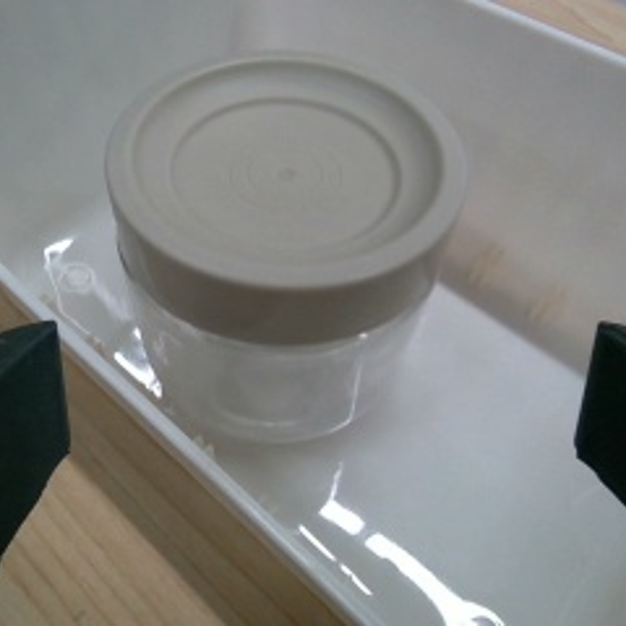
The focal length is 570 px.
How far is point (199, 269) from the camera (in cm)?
10.7
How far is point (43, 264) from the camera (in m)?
0.21
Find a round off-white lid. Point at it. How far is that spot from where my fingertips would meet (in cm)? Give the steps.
Where the fingertips would meet: pixel (315, 345), depth ≈ 11.2 cm
Round off-white lid: pixel (288, 163), depth ≈ 13.3 cm
Forward = object depth − fingertip depth = 13.3 − 11.2 = 2.1 cm
Right of the fingertips ≈ -0.5 cm
Down from the fingertips ≈ -4.1 cm
Distance = √(forward² + right² + down²) = √(2.1² + (-0.5)² + (-4.1)²) = 4.6 cm
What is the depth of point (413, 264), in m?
0.11
